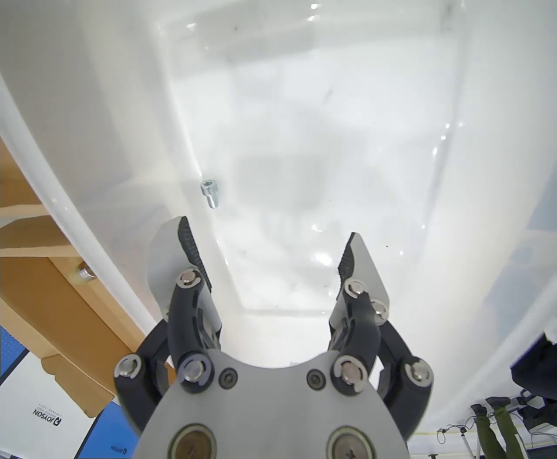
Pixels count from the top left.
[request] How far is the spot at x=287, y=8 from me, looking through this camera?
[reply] 10.4 cm
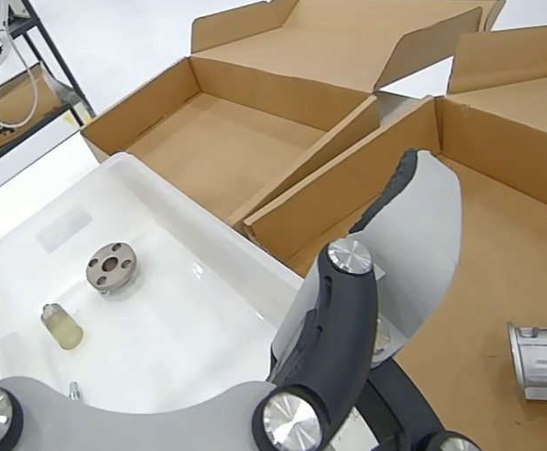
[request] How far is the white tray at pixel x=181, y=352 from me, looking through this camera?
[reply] 37.9 cm
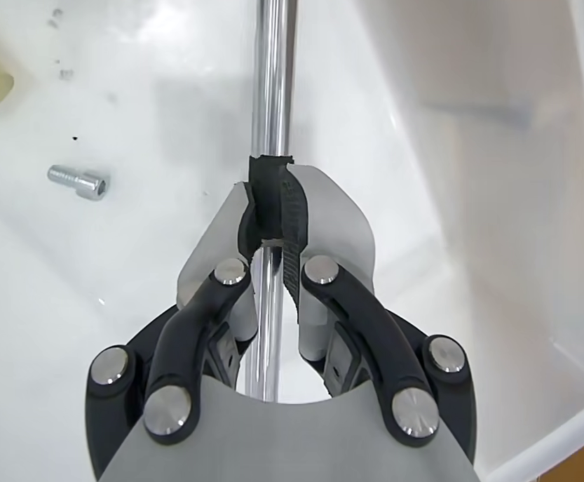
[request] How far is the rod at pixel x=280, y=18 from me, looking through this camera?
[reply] 10.8 cm
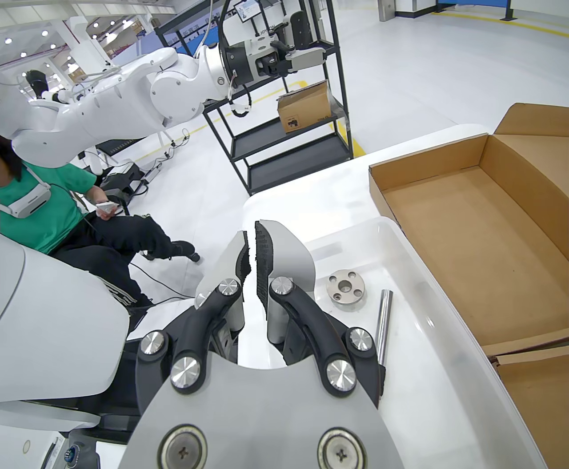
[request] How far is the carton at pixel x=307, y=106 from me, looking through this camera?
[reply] 114.9 cm
